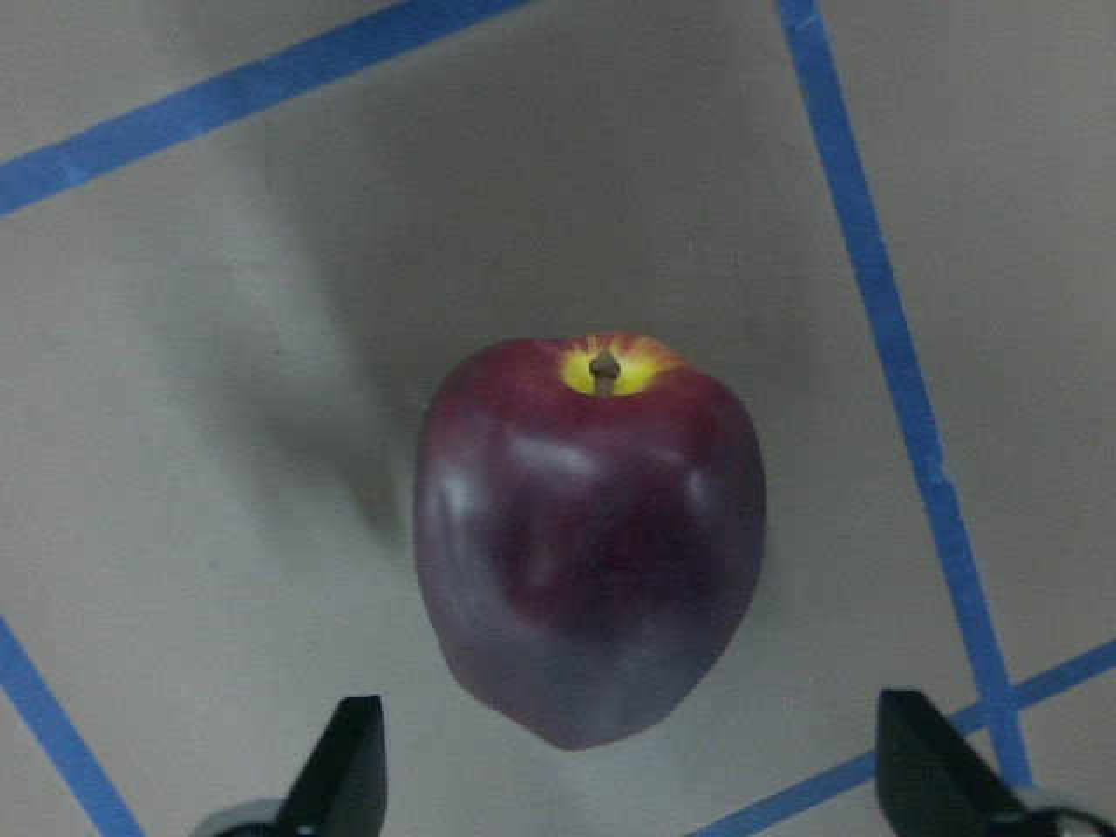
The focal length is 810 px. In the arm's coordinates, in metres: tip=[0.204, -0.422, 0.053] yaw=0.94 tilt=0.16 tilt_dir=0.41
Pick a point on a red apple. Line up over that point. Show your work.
Red apple: pixel (590, 480)
Where the gripper would land: (625, 711)
Offset right in the image ≈ -0.007 m
Offset up in the image ≈ 0.048 m
Image right, in the arm's axes = (cos(yaw), sin(yaw)) = (cos(0.94), sin(0.94)) = (0.590, 0.808)
Image up, in the arm's axes = (-sin(yaw), cos(yaw)) = (-0.808, 0.590)
Move = offset right × image right + offset up × image up = -0.007 × (0.590, 0.808) + 0.048 × (-0.808, 0.590) = (-0.043, 0.023) m
Goal = tip + move = (0.204, -0.422) + (-0.043, 0.023) = (0.161, -0.399) m
Length of the move = √((-0.043)² + 0.023²) = 0.049 m
Lined up to begin with (within 0.02 m)? 0.049 ≥ 0.02, so no
